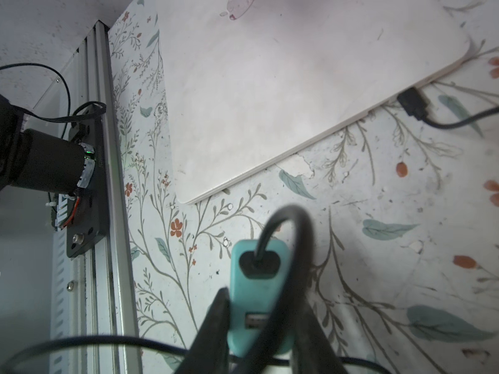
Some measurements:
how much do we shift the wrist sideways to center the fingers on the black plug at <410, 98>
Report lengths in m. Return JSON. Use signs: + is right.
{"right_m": 0.083}
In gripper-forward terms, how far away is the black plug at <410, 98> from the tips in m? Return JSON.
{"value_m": 0.063}
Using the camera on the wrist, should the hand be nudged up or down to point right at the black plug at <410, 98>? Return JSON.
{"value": "up"}
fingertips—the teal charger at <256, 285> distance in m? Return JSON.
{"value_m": 0.017}
